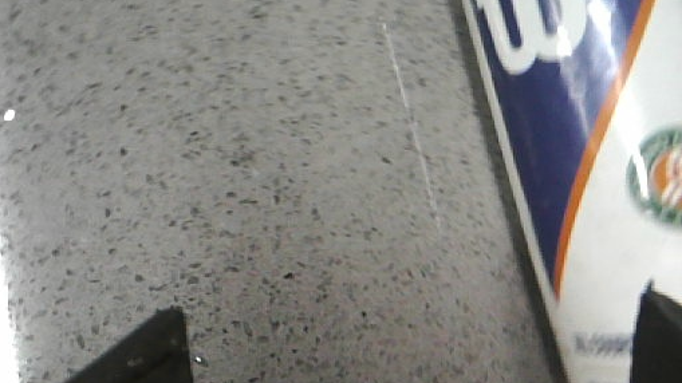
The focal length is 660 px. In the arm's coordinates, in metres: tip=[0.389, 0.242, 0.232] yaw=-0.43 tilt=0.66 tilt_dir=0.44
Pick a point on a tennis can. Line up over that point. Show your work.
Tennis can: pixel (608, 110)
Spot straight below the gripper: (265, 312)
Error right in the picture ≈ 0.080 m
Error up in the picture ≈ 0.056 m
Picture right, in the arm's axes = (cos(yaw), sin(yaw)) = (cos(-0.43), sin(-0.43)) = (0.909, -0.417)
Picture up, in the arm's axes = (-sin(yaw), cos(yaw)) = (0.417, 0.909)
Move = error right · picture right + error up · picture up = 0.080 · (0.909, -0.417) + 0.056 · (0.417, 0.909) = (0.096, 0.018) m
New position = tip + move = (0.389, 0.242) + (0.096, 0.018) = (0.485, 0.260) m
Distance to move = √(0.096² + 0.018²) = 0.098 m
Lined up before moving (within 0.02 m)? 0.098 ≥ 0.02, so no
